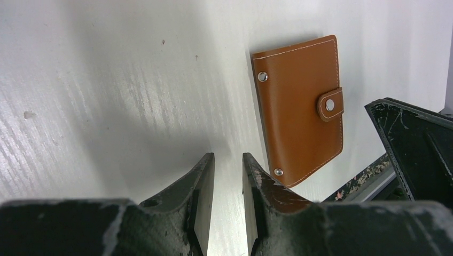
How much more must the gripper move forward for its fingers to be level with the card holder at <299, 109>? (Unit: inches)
1.5

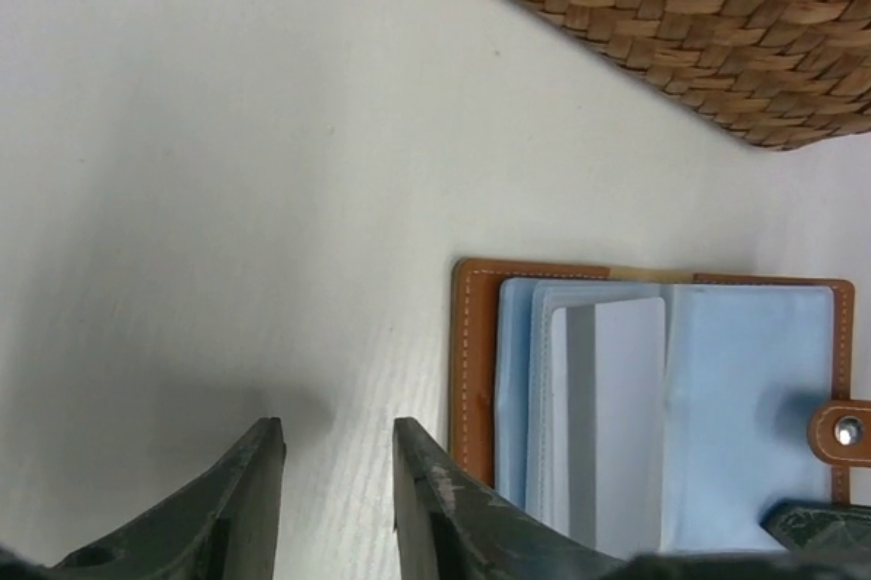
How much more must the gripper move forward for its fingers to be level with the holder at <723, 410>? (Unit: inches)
1.5

